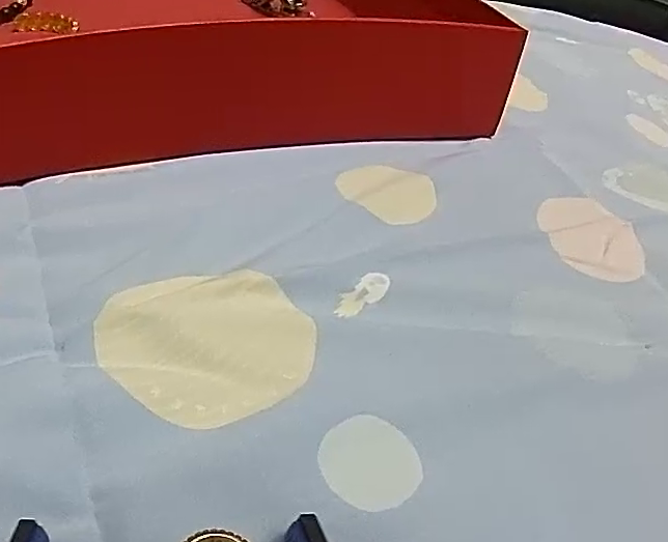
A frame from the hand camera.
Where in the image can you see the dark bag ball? can't see any dark bag ball
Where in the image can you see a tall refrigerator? no tall refrigerator in view
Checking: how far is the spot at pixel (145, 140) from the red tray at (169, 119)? 0.4 inches
